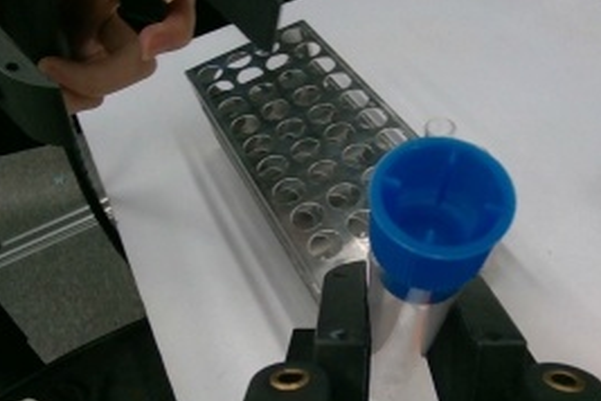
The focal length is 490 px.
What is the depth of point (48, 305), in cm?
117.2
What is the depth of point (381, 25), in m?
0.50
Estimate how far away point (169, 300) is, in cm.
34.3
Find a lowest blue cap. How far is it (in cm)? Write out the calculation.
Location: (440, 190)
Edge pixels: (442, 138), (442, 298)
Size in the image = 298 - 138 = 160 px
Real size ≈ 2.3 cm
Distance from the camera = focal length · real size / size in the image = 490 · 2.3 / 160 = 7.0 cm
